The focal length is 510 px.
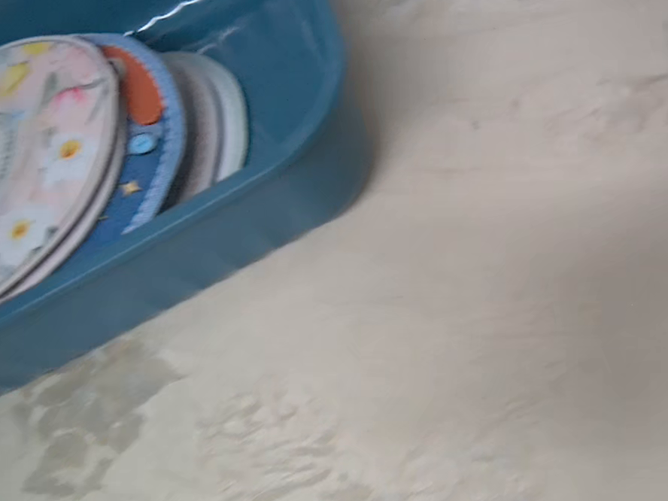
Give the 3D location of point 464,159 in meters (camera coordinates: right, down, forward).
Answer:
(0.073, -0.047, 0.275)

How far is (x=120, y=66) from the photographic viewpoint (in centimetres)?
35.9

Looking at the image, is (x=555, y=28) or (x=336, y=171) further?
(x=555, y=28)

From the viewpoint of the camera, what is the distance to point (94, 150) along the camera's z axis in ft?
1.07

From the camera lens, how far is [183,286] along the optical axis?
292 mm

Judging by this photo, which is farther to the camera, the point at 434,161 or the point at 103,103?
the point at 103,103

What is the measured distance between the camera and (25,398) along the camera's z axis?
1.105 ft

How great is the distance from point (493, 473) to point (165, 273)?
0.581 feet

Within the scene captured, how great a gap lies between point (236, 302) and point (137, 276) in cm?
5.3

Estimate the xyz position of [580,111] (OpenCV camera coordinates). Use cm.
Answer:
(13.3, -7.1, 25.6)

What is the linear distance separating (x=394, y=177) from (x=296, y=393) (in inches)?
4.71

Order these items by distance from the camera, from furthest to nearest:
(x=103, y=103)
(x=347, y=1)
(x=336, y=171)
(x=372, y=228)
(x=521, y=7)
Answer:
(x=347, y=1) → (x=103, y=103) → (x=521, y=7) → (x=372, y=228) → (x=336, y=171)

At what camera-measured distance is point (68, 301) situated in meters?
0.26

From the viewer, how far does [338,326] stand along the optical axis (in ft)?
0.87

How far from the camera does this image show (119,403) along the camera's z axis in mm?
306

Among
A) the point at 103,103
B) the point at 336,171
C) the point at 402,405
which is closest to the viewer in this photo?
the point at 402,405

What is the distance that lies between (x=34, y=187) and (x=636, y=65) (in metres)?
0.34

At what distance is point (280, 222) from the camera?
0.878ft

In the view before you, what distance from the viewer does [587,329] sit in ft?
0.68

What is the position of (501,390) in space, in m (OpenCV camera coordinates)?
(0.075, 0.059, 0.215)

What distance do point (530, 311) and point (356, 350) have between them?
0.09 metres

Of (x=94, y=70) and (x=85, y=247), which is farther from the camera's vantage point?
(x=94, y=70)

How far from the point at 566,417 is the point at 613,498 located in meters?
0.04
